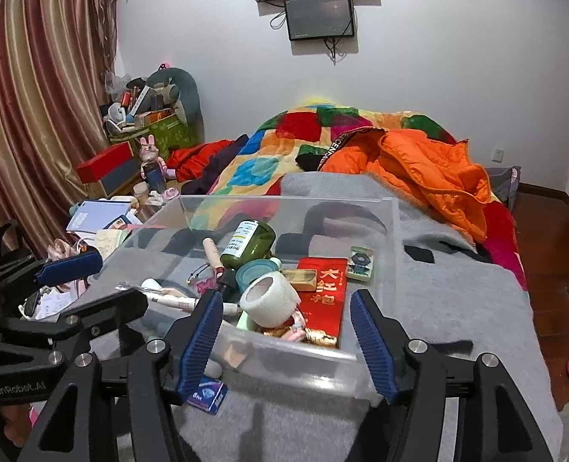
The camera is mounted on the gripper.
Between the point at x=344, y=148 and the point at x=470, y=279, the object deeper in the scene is the point at x=344, y=148.
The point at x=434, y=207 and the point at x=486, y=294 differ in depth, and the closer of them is the point at x=486, y=294.
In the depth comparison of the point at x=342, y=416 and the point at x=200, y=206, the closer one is the point at x=342, y=416.
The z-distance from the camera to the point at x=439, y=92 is 1.278 m.
